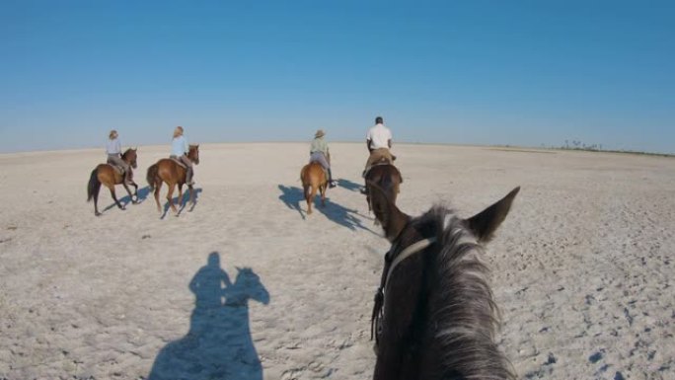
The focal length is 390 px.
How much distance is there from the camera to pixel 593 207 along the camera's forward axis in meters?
13.6

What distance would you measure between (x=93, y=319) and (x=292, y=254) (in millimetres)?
4195

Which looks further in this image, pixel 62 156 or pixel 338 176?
pixel 62 156

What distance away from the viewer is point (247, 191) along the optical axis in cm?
1805

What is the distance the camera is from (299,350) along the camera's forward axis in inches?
195

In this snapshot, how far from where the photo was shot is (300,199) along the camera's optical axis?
1627 centimetres

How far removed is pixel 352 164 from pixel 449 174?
10293 millimetres

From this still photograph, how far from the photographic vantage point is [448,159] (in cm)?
4153

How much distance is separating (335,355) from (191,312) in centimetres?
259

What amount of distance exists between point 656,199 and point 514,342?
14.2 m

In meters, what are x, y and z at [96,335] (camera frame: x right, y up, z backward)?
(-3.30, -1.99, -5.32)

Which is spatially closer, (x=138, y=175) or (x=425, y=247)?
(x=425, y=247)

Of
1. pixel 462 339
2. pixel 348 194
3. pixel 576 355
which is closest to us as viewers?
pixel 462 339

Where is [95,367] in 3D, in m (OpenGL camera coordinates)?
(-2.84, -2.08, -4.55)

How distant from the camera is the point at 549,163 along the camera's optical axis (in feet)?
116

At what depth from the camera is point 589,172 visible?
26.4 meters

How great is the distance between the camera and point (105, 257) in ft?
28.6

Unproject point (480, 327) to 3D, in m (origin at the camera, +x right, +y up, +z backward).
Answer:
(0.49, -0.47, -1.35)

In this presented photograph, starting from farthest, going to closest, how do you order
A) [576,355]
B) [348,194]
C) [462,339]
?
[348,194]
[576,355]
[462,339]

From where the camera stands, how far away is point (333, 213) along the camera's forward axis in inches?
533

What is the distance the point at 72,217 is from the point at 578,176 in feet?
85.5

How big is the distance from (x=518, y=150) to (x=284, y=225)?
6252 centimetres

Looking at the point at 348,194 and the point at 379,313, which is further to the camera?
the point at 348,194
